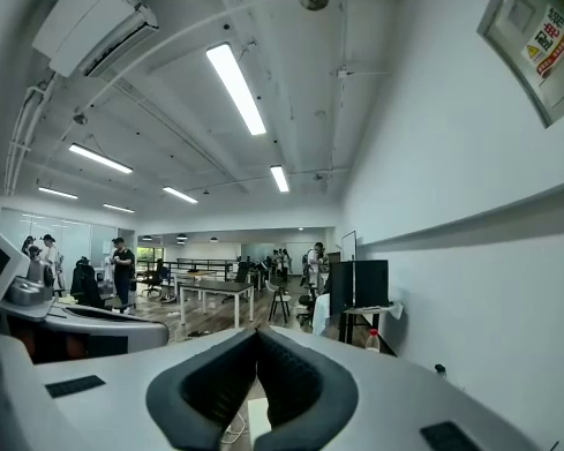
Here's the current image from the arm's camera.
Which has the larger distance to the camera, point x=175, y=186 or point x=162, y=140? Point x=175, y=186
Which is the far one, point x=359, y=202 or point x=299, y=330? Point x=359, y=202
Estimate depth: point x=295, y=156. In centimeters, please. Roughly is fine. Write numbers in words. Three hundred fifty centimetres
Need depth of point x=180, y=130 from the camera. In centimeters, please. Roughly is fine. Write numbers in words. Two hundred fifty-one centimetres
